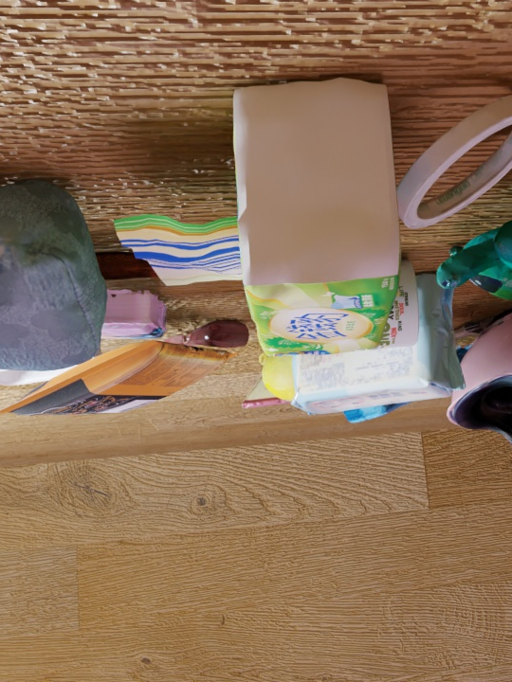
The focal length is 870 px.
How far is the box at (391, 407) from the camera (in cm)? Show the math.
Edges: (345, 420), (468, 350)
True size ≈ 18.7 cm
Size in pixels = sqrt((468 - 345)^2 + (420 - 350)^2) = 142 px
Depth = focal length * true size / size in pixels = 870 * 18.7 / 142 = 114.6 cm
